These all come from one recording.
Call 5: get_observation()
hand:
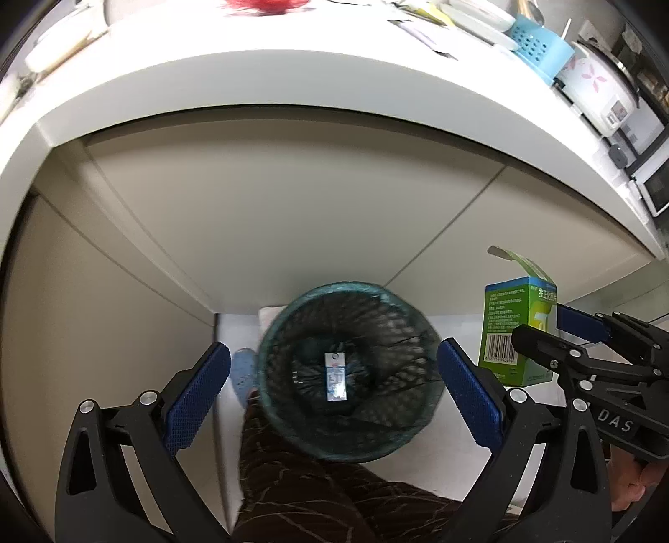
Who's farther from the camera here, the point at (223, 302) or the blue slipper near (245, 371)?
the blue slipper near (245, 371)
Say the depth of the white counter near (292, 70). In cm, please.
approximately 10.3 centimeters
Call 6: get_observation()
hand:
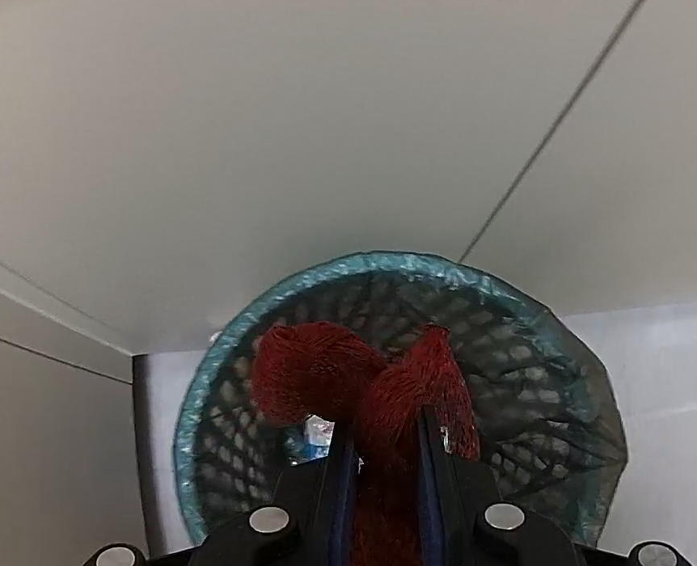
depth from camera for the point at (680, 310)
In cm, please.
approximately 83.9 centimeters
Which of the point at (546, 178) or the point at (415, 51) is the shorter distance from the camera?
the point at (415, 51)
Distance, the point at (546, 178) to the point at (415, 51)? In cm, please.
approximately 15.3 centimeters
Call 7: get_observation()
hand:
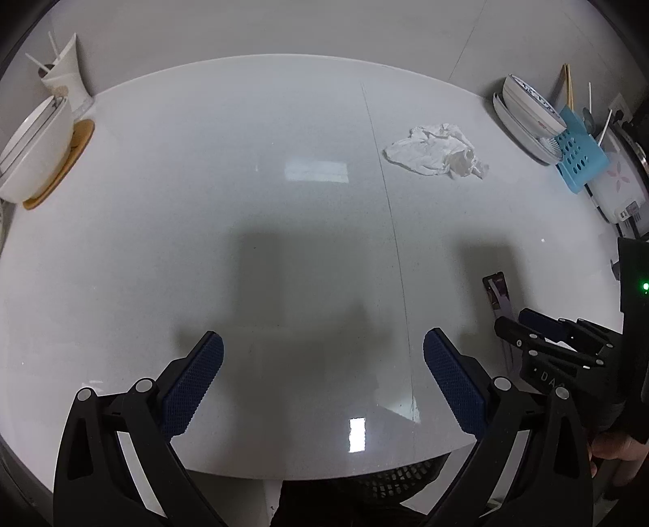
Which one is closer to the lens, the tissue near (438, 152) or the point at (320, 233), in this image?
the point at (320, 233)
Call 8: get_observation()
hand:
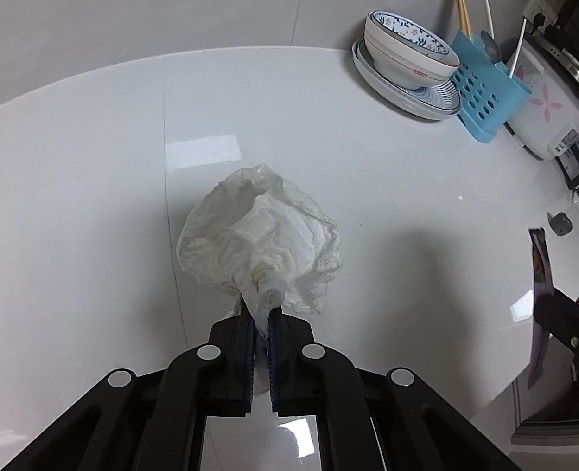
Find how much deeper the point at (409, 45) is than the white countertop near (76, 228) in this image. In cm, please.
approximately 7.9 centimeters
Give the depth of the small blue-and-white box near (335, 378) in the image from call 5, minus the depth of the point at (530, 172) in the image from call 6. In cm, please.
23.8 centimeters
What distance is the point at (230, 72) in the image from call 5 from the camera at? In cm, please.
approximately 9.8 centimeters
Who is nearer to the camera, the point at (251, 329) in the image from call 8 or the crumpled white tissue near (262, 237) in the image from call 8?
the point at (251, 329) in the image from call 8
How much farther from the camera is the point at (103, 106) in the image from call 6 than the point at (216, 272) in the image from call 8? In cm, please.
8.0 centimeters
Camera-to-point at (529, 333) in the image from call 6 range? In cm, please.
approximately 32.3 centimeters
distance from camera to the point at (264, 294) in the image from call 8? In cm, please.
approximately 10.5 centimeters
